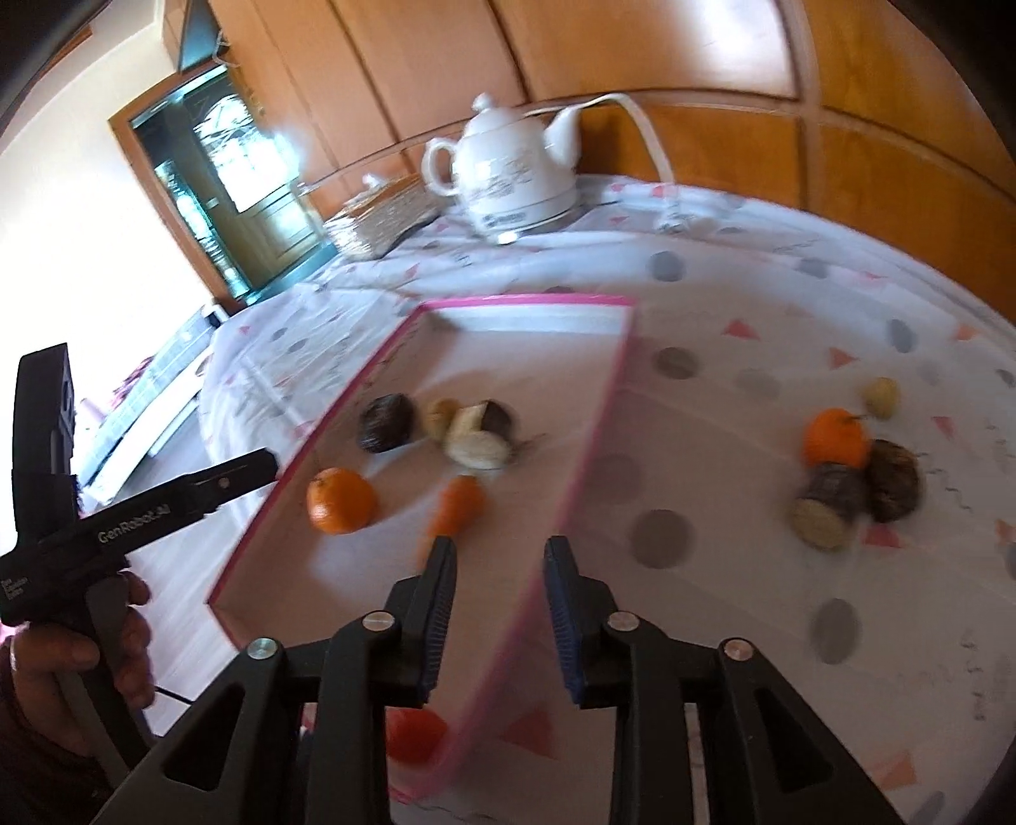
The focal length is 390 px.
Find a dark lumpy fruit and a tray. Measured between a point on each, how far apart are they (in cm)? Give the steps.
Dark lumpy fruit: at (386, 422), depth ≈ 24.2 cm
Tray: at (548, 356), depth ≈ 26.5 cm
Gap across the image ≈ 11.6 cm
Depth gap = 26.5 - 24.2 = 2.3 cm
Total distance = sqrt(gap across the image^2 + depth gap^2) = sqrt(11.6^2 + 2.3^2) = 11.8 cm
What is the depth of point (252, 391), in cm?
41.6
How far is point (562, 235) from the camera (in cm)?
36.7
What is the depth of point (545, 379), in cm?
25.1
